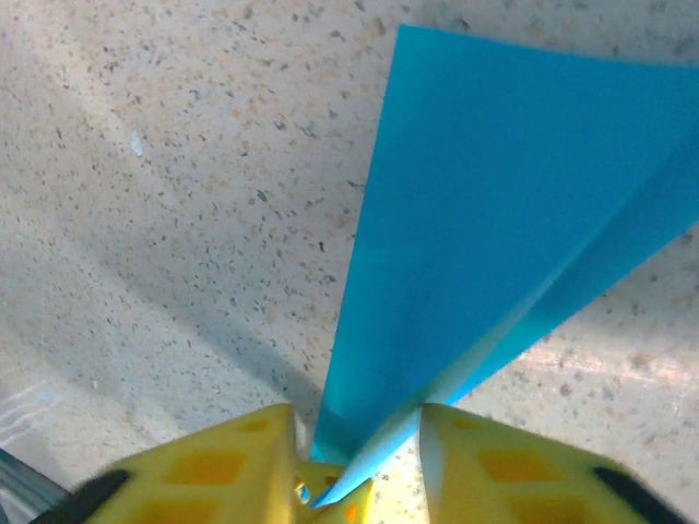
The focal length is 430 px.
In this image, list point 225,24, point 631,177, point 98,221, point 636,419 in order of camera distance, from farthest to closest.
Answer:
point 98,221, point 225,24, point 636,419, point 631,177

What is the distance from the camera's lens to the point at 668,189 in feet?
0.29

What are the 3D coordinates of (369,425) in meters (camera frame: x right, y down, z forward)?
(0.007, 0.058, 0.155)

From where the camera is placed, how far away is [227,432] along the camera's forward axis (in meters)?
0.08

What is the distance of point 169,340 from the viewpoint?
0.717ft

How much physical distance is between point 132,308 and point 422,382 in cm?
16.9

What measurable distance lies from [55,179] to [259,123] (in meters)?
0.16

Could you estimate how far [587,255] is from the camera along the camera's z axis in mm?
99

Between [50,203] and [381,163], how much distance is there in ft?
0.71

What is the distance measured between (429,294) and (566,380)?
44mm

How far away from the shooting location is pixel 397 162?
11.9 centimetres

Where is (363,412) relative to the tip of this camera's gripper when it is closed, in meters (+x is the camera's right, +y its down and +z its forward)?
(0.003, 0.018, 0.062)

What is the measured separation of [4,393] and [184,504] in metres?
0.48

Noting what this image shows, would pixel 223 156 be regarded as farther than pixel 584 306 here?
Yes

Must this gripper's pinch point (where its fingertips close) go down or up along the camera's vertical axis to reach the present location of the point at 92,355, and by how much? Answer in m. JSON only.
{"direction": "down", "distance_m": 0.023}

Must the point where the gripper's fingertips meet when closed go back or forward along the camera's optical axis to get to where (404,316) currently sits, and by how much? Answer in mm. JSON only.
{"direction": "forward", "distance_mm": 40}

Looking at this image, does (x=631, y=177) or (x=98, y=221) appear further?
(x=98, y=221)

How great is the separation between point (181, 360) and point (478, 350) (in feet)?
0.52

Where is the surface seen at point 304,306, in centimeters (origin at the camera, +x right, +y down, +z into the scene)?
(-1.8, 1.5, 16.0)

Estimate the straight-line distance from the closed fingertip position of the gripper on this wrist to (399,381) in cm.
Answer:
5.1

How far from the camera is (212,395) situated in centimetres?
21.4

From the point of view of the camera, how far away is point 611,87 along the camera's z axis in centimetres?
8.8

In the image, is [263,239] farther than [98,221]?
No

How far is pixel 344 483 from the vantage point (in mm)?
147

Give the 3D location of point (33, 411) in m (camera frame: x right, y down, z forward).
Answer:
(-0.287, 0.131, 0.382)

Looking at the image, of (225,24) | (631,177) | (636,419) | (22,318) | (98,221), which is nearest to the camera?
(631,177)

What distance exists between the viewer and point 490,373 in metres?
0.13
